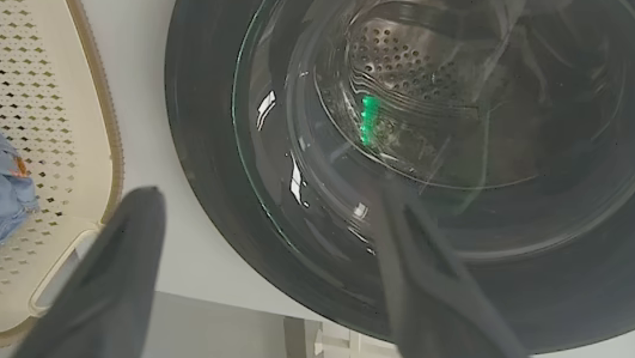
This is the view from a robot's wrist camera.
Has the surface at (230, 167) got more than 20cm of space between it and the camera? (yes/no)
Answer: yes
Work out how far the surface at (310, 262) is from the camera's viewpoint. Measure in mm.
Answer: Close to 570mm.
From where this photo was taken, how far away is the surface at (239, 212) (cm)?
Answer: It's 54.5cm away.
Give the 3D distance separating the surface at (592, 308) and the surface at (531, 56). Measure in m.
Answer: Looks like 0.217m.
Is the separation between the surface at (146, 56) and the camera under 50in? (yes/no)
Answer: yes
